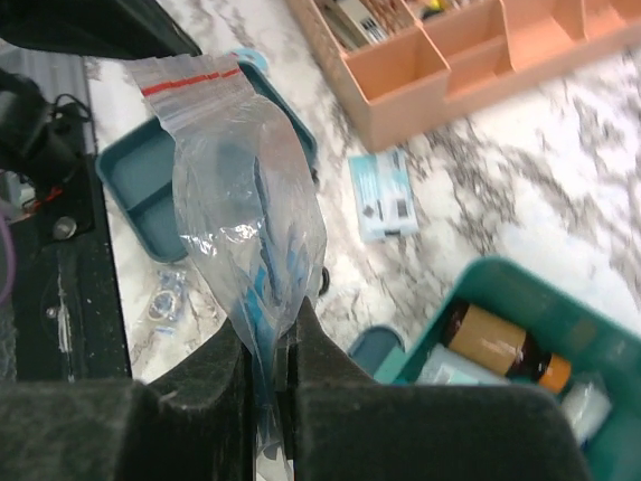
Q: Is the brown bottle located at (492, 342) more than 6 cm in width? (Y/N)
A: N
